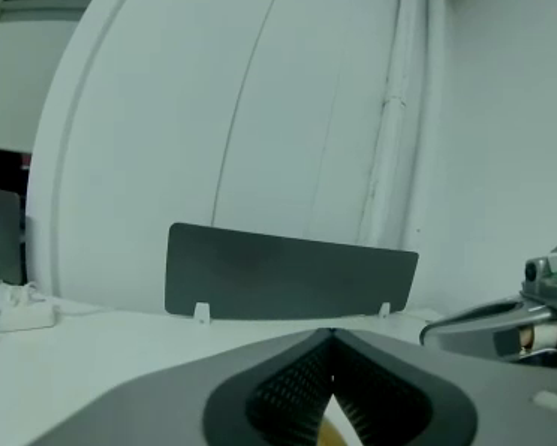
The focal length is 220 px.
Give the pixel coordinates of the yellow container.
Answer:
(331,440)

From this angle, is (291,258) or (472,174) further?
(472,174)

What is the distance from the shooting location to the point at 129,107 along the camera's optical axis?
0.558 m

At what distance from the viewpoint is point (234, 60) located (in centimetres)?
61.3

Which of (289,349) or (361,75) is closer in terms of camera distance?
(289,349)

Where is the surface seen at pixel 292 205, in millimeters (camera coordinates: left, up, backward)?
(-44, 55, -723)

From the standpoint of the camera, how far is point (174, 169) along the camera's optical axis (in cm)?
61.7

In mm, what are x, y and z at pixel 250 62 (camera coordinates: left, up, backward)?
(105, 498, -626)

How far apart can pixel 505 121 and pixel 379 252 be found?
759 mm

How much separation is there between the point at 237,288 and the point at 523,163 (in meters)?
1.053

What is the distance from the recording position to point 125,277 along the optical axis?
2.004 ft

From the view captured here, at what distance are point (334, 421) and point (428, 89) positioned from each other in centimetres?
120.3

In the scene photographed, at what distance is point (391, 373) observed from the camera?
0.183 ft

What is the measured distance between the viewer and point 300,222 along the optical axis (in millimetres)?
737

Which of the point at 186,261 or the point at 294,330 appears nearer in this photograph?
the point at 186,261

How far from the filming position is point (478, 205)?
0.663m

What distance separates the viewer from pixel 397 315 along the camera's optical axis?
2.461 ft

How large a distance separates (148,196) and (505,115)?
129.5cm
